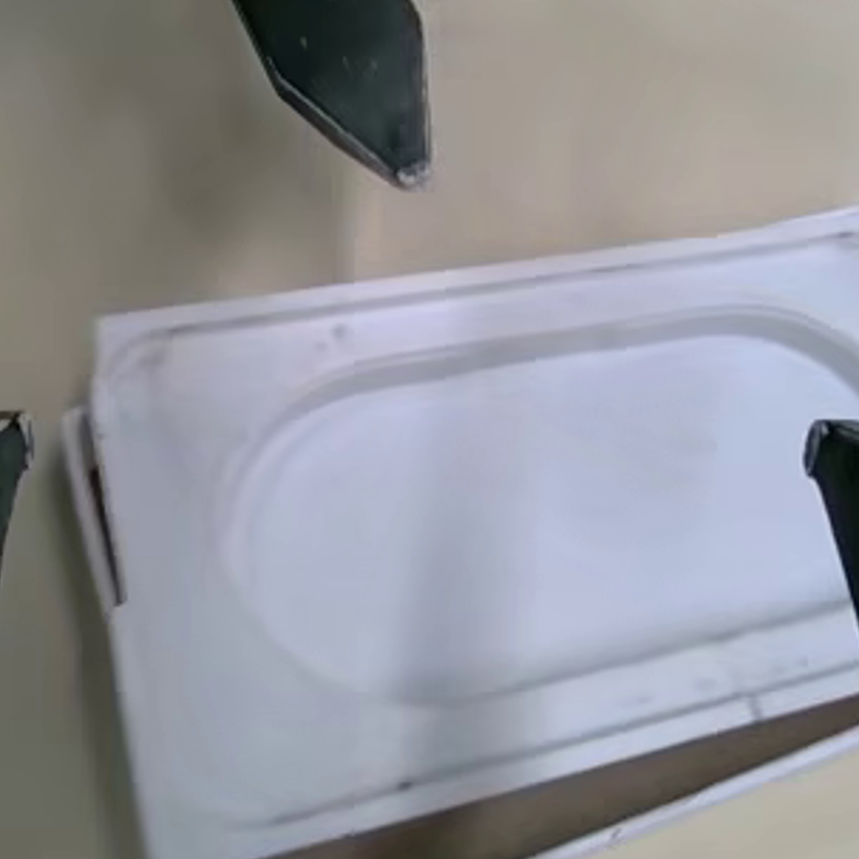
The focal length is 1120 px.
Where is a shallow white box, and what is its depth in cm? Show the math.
Pixel: (463, 537)
Endpoints: (508, 268), (711, 801)
Size in pixels = √((711 − 508)² + (801 − 268)²) = 570 px
True size ≈ 9.7 cm
Depth = focal length × true size / size in pixels = 1120 × 9.7 / 570 = 19.1 cm
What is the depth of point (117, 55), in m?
0.25
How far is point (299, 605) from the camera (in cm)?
17.9
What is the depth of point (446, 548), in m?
0.18
